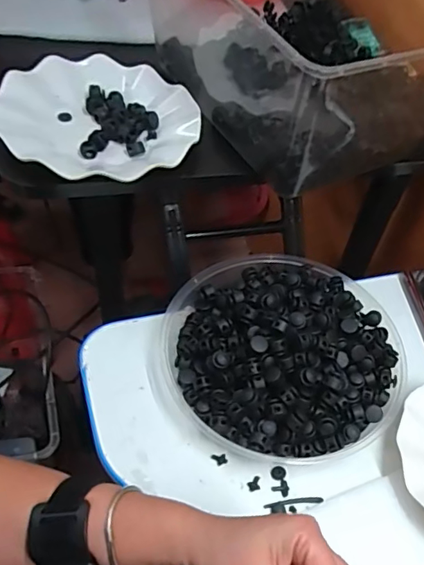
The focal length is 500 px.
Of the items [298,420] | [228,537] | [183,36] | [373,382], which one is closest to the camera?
[228,537]

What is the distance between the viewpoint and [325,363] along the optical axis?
44.8 centimetres

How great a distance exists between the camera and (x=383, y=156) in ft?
1.779

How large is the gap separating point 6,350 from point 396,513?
64.7 centimetres

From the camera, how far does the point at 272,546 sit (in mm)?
274

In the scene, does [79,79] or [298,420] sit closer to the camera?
[298,420]

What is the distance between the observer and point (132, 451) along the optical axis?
43.3 centimetres

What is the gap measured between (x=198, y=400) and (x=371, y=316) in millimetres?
201

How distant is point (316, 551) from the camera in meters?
0.264

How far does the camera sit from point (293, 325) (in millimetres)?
461

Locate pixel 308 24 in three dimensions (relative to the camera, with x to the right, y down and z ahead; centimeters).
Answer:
(13.1, -32.5, 69.5)

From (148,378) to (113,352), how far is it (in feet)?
0.153

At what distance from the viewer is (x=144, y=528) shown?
0.303 meters

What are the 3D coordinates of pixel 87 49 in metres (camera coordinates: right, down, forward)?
(-0.128, -0.245, 0.617)

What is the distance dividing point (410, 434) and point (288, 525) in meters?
0.201

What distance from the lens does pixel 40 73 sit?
1.889 feet

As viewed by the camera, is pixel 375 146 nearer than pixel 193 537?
No

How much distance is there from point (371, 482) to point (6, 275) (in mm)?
593

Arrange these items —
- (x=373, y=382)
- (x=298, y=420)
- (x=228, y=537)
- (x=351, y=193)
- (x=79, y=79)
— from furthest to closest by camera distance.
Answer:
1. (x=351, y=193)
2. (x=79, y=79)
3. (x=373, y=382)
4. (x=298, y=420)
5. (x=228, y=537)

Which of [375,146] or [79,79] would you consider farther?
[79,79]

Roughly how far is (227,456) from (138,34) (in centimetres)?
51.7

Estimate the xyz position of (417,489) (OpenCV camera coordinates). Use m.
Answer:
(0.178, 0.180, 0.394)

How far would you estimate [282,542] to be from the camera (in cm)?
27.3
